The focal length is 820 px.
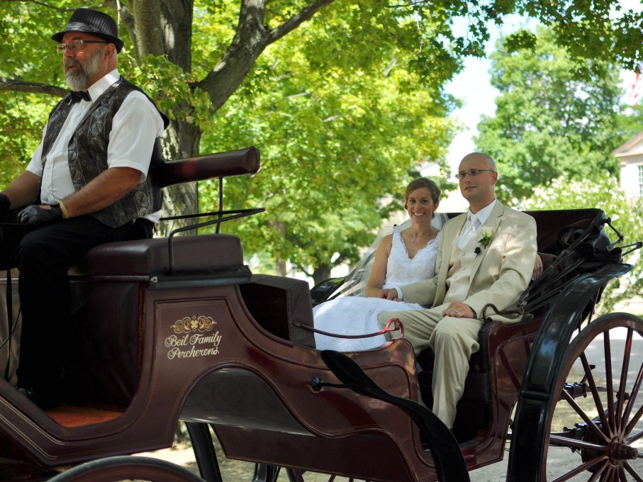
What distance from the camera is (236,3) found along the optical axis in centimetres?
1272

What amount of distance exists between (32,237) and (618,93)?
43.6 metres

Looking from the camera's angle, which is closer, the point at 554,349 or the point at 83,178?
the point at 83,178

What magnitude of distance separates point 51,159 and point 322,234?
16.7 m

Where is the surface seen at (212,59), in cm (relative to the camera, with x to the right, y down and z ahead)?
(-140, -232, 1049)

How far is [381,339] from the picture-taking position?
379cm

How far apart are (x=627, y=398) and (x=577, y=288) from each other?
86 centimetres

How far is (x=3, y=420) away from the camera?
2.30 m

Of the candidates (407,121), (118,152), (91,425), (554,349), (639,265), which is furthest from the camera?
(639,265)

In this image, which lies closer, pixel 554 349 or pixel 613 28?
pixel 554 349

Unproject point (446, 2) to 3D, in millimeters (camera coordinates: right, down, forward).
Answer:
(1313, -2497, 8526)

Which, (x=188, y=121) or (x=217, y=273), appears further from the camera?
(x=188, y=121)

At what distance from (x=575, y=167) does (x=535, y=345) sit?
3867 cm

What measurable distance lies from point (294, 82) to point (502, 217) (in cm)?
955

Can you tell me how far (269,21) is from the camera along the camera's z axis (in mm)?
11170

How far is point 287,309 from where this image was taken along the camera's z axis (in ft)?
9.99

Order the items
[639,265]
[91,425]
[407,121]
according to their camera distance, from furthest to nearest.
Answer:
[639,265] > [407,121] > [91,425]

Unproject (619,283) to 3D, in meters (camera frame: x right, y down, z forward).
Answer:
(7.39, 1.04, 20.10)

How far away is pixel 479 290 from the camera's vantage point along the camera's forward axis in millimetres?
4369

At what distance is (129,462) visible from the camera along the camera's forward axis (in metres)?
2.39

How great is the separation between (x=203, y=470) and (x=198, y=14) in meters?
9.83

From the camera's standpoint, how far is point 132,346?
2.59 m

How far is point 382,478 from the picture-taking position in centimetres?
374
